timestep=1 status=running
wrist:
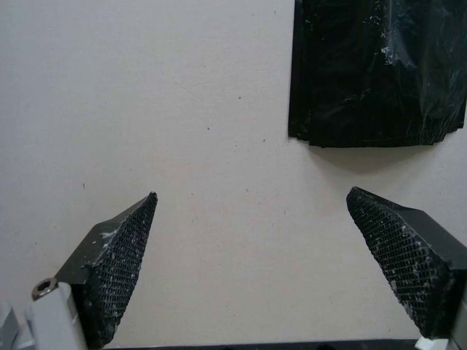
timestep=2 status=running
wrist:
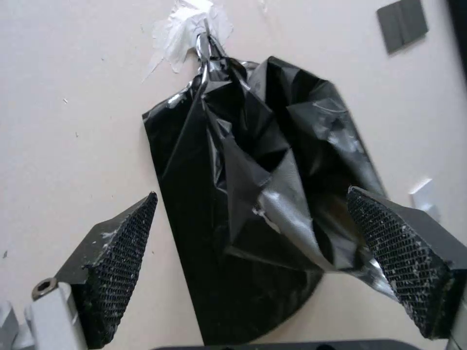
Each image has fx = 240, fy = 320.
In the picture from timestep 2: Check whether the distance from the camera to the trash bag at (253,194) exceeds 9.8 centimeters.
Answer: yes
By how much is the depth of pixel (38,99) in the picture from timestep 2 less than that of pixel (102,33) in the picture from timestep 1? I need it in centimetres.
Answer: 8.6 centimeters
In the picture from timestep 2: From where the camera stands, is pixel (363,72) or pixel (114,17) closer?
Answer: pixel (114,17)
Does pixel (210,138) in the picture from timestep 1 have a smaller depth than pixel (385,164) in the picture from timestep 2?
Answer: yes
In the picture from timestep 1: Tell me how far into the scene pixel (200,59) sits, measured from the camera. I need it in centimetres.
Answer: about 44.1 centimeters
